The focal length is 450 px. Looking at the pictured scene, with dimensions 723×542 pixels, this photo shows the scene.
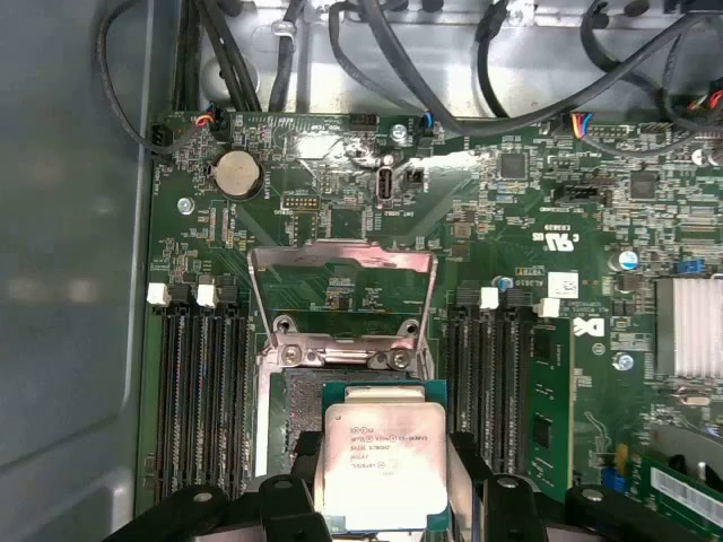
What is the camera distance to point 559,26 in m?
0.220

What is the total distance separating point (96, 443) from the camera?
0.169 meters

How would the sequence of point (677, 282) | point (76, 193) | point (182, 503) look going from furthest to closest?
point (677, 282)
point (76, 193)
point (182, 503)

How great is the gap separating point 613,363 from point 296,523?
0.531 feet

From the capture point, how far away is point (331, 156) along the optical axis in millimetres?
201

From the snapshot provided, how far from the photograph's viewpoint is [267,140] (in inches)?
7.96

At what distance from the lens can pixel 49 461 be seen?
0.472 feet

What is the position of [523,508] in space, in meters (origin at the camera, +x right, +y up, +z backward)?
(0.036, -0.050, -0.096)

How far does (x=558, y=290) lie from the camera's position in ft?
0.644

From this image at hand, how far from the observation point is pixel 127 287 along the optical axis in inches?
7.41

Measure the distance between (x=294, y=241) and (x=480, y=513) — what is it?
13.2cm

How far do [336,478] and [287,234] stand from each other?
0.335ft

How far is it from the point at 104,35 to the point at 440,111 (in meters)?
0.128

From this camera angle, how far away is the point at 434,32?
0.217 m

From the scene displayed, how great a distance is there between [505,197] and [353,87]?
0.090m

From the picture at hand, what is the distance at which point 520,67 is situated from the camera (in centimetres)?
21.6

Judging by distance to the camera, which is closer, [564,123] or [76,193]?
[76,193]

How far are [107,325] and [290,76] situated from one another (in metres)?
0.142

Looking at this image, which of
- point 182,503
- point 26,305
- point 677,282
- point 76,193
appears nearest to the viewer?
point 182,503

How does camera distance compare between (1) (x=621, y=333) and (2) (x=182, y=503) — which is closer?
(2) (x=182, y=503)

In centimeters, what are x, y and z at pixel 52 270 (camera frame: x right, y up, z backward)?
(-9.9, 0.2, -14.3)

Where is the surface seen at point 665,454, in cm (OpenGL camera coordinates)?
(11.2, -6.5, -16.1)

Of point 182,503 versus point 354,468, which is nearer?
point 182,503
